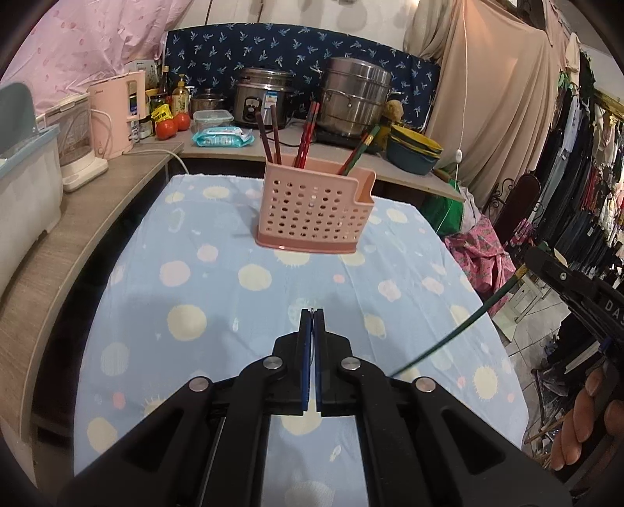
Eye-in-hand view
[INFO] the surface at (403, 64) range from camera (centimeters): 90
[INFO] distance the surface at (154, 190) to the surface at (252, 349) (centimeters): 49
[INFO] farthest of the surface at (334, 435) and the surface at (479, 392): surface at (479, 392)
[INFO] the surface at (179, 282) camera distance (centimeters): 30
[INFO] farther item, the surface at (489, 160) vs the surface at (154, 190): surface at (489, 160)
